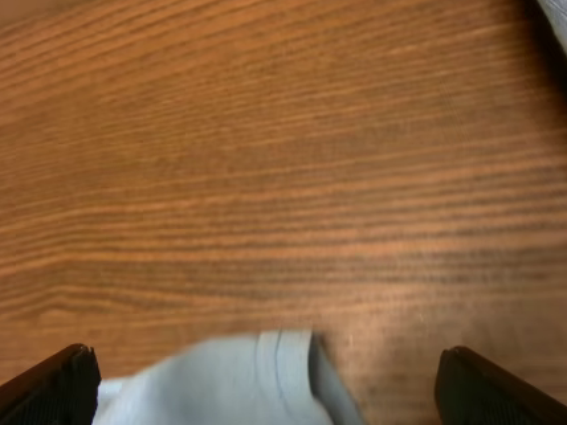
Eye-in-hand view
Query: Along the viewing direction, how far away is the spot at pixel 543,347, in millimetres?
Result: about 123 millimetres
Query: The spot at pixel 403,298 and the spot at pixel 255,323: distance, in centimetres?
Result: about 5.0 centimetres
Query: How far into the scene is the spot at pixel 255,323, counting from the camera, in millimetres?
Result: about 146 millimetres
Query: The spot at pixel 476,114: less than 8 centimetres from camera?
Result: no
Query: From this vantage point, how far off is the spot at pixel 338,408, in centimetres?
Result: about 13.1 centimetres
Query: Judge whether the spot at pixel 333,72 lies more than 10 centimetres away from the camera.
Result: yes
